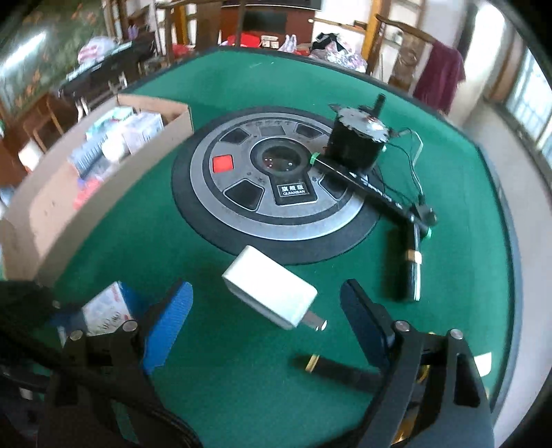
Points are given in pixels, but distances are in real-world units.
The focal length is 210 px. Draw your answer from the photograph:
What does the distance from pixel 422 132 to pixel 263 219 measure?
0.348 metres

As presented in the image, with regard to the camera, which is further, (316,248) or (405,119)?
(405,119)

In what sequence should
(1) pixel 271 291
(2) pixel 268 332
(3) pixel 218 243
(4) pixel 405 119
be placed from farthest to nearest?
(4) pixel 405 119, (3) pixel 218 243, (2) pixel 268 332, (1) pixel 271 291

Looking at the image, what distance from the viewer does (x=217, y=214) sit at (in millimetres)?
178

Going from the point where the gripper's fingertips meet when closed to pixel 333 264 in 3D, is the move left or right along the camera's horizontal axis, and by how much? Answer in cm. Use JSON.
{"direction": "right", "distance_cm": 5.3}

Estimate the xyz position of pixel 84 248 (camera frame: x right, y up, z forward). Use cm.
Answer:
(-18.2, -2.2, 15.5)

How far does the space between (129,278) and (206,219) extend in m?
0.084

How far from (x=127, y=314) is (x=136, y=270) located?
0.059m

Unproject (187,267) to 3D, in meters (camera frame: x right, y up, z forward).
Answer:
(-0.060, -0.031, 0.155)

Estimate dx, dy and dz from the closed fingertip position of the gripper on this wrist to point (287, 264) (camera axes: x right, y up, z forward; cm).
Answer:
(1.6, 0.8, 3.0)

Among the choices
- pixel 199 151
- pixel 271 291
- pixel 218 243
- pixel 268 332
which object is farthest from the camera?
pixel 199 151

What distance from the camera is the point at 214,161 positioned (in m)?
0.209

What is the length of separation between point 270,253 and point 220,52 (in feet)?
1.984

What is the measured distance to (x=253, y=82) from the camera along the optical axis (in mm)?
318

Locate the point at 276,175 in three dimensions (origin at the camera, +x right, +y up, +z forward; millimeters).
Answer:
(11, 49, 201)

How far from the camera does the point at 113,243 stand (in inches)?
6.31

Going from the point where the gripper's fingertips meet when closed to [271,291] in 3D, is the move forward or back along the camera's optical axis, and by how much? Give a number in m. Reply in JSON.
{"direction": "back", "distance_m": 0.023}

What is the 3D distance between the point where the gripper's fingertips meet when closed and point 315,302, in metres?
0.043

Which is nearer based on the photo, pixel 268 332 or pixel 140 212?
pixel 268 332

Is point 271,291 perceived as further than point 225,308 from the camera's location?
No

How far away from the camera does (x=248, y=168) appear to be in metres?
0.205

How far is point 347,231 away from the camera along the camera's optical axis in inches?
6.84

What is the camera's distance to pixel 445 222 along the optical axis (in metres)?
0.184

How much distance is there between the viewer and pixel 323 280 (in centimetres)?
15.3

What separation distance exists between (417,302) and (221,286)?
16.6 centimetres

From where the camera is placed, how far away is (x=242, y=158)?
0.212 m

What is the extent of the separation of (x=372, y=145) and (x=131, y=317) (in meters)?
0.231
